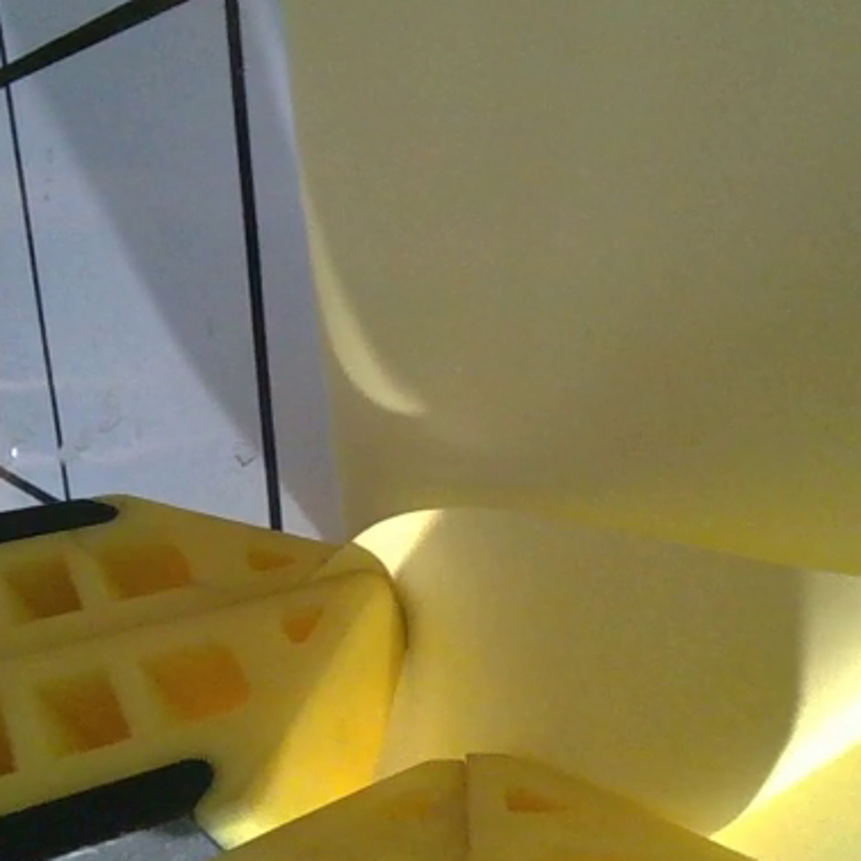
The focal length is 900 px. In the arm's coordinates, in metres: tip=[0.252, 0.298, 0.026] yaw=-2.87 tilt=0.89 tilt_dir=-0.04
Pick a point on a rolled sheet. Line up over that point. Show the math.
Rolled sheet: pixel (718, 240)
Where the gripper would land: (566, 756)
Gap right in the picture ≈ 0.018 m
Gap up in the picture ≈ 0.056 m
Picture right, in the arm's axes = (cos(yaw), sin(yaw)) = (cos(-2.87), sin(-2.87)) = (-0.963, -0.268)
Picture up, in the arm's axes = (-sin(yaw), cos(yaw)) = (0.268, -0.963)
Move = gap right × picture right + gap up × picture up = 0.018 × (-0.963, -0.268) + 0.056 × (0.268, -0.963) = (-0.002, -0.059) m
Goal = tip + move = (0.252, 0.298) + (-0.002, -0.059) = (0.250, 0.239) m
Length of the move = √((-0.002)² + (-0.059)²) = 0.059 m
Lined up to begin with (within 0.02 m)? 0.059 ≥ 0.02, so no
